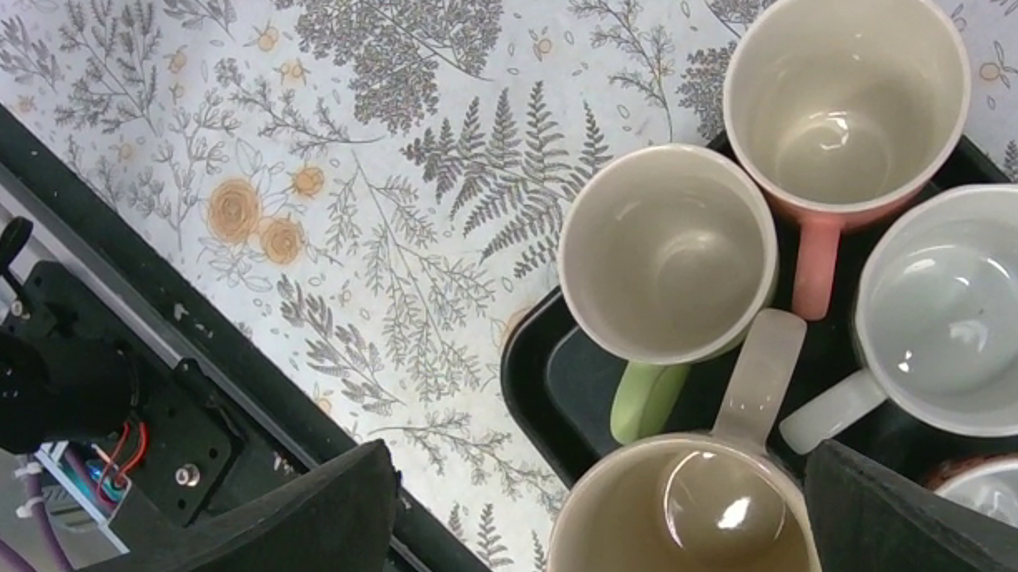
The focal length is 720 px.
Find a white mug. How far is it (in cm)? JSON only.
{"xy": [993, 305], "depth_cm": 32.0}
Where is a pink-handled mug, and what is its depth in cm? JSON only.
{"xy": [847, 85], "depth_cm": 31.2}
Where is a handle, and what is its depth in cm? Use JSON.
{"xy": [842, 404], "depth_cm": 26.8}
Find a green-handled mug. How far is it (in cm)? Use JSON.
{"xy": [666, 255], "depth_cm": 35.4}
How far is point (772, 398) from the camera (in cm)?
23.2
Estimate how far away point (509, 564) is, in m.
0.391
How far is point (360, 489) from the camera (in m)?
0.128
